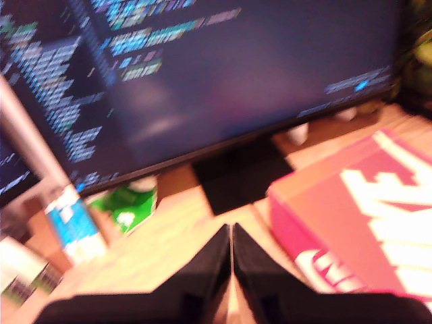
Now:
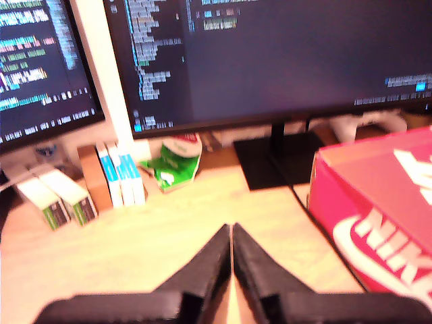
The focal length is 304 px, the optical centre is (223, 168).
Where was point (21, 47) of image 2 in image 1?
out of view
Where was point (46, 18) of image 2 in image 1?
out of view
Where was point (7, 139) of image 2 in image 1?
out of view
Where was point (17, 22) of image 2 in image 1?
out of view
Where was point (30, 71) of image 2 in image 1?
out of view
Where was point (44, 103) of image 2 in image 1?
out of view
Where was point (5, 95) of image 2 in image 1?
out of view
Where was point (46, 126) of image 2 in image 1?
out of view
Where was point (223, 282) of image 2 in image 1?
on the gripper
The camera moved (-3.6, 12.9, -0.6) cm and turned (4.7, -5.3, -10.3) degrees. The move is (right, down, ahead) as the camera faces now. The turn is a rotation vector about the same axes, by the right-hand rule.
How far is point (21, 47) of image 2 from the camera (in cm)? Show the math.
Match in image 1: out of view, so can't triangulate
Depth: about 40.3 cm
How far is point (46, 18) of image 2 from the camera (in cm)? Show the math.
Match in image 1: out of view, so can't triangulate
Depth: about 41.5 cm
